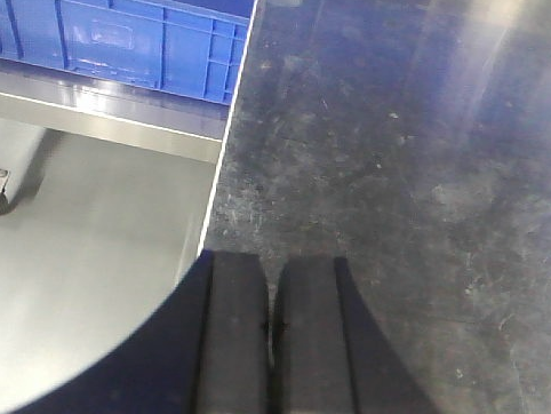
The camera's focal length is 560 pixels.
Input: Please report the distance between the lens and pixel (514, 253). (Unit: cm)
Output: 29.8
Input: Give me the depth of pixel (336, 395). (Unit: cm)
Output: 8.2
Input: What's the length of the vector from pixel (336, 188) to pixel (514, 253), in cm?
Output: 9.6
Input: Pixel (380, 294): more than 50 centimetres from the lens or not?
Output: Nope.
